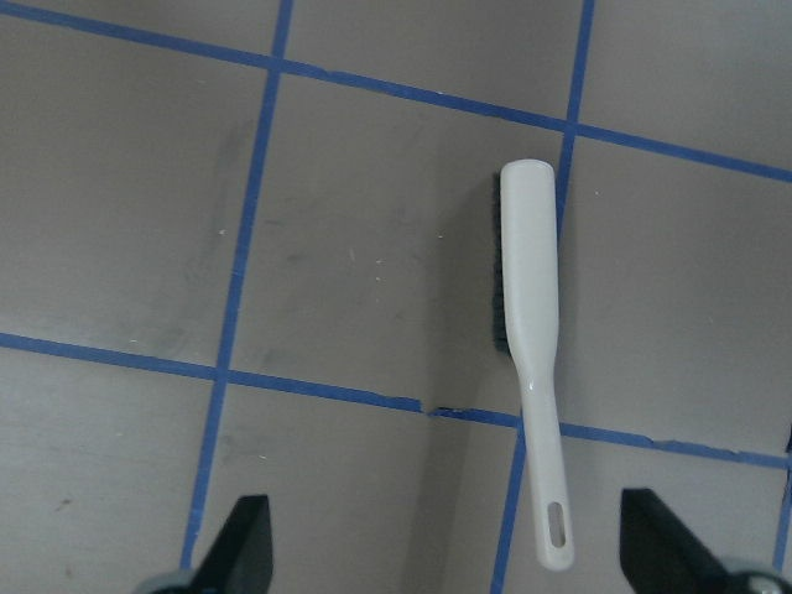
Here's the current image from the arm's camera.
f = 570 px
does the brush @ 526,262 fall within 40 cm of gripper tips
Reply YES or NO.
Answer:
YES
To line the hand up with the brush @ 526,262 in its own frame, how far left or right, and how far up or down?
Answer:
right 7.7 cm, up 5.7 cm
